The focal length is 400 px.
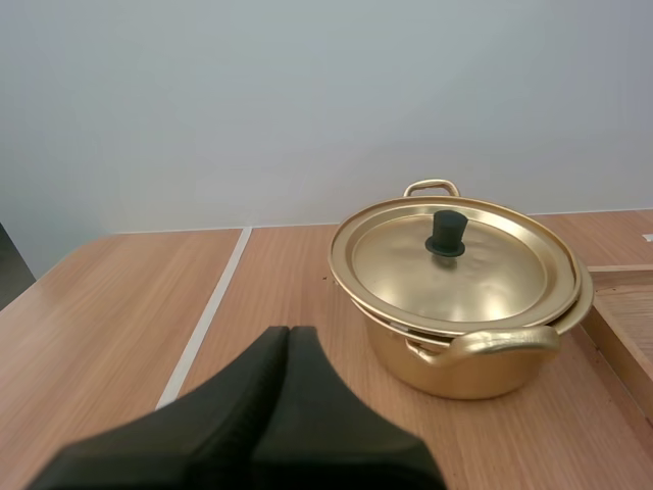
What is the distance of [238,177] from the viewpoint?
1.556 ft

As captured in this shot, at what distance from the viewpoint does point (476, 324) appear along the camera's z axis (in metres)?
0.222

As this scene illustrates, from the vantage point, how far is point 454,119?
428mm

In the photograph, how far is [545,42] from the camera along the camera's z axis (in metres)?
0.386

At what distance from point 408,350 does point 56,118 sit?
0.462 m

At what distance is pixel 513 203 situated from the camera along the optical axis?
0.473 m

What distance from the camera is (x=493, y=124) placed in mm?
428

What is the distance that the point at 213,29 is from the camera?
0.392 meters

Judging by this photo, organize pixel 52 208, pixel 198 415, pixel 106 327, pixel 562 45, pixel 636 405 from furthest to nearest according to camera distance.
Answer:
pixel 52 208 > pixel 562 45 > pixel 106 327 > pixel 636 405 > pixel 198 415

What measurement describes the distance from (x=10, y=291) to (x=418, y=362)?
585 millimetres

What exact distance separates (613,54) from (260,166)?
0.383 meters

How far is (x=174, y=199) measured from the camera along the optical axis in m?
0.493

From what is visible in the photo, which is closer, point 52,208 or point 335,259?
point 335,259

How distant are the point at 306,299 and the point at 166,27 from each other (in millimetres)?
304

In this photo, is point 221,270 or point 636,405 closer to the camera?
point 636,405

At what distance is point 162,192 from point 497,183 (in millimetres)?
403

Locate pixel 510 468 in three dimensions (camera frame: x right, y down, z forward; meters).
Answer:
(0.100, 0.126, 0.222)

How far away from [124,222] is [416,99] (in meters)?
0.391

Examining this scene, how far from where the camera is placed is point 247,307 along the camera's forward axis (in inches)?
14.32

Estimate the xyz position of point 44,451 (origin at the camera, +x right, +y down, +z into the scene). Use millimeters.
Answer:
(-183, 132, 249)

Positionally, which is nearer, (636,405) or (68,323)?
(636,405)

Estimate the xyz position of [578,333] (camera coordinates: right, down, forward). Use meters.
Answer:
(0.190, 0.070, 0.307)

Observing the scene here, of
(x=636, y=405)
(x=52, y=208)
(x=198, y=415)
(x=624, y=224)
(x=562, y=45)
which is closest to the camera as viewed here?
(x=198, y=415)
